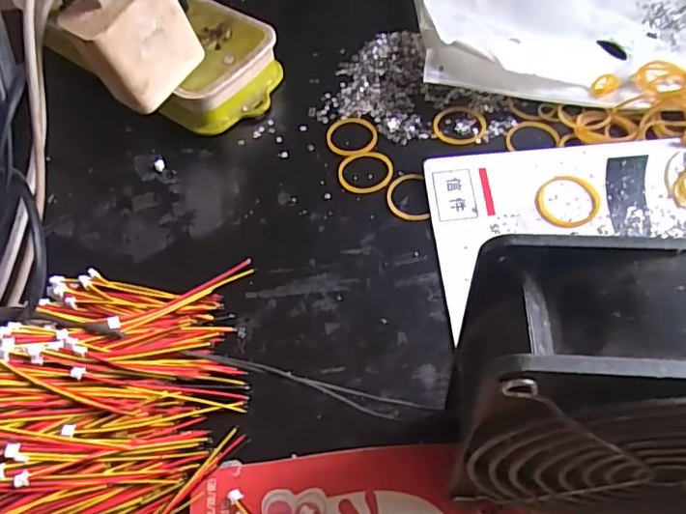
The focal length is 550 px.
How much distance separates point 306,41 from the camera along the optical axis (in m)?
0.38

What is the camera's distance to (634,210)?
28.2 cm

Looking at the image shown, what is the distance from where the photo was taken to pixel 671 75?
32.4 centimetres

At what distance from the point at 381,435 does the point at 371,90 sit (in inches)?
8.34

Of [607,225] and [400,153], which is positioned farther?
[400,153]

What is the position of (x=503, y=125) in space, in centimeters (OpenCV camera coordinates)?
(9.5, -7.8, 32.4)

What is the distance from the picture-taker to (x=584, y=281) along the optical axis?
145mm

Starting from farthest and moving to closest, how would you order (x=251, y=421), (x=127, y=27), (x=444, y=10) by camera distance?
(x=444, y=10)
(x=127, y=27)
(x=251, y=421)

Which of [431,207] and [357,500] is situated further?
[431,207]

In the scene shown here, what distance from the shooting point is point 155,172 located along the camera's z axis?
1.051 ft

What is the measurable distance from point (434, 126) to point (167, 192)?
16.1 cm

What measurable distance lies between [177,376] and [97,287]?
70mm

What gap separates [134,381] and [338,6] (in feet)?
0.97

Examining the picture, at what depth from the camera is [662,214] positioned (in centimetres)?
28.2

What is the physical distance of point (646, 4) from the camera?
36.4cm

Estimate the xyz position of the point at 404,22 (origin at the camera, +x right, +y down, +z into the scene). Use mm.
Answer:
(42, -160, 376)

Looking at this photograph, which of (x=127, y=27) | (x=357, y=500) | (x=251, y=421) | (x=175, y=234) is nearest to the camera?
(x=357, y=500)

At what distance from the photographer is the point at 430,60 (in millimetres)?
322

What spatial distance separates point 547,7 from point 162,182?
10.69 inches

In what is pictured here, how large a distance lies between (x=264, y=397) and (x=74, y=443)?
78mm

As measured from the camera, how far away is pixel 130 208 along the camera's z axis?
30.9cm

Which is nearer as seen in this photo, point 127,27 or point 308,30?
point 127,27

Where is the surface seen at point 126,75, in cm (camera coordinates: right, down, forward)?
(-11.2, -9.3, 28.3)
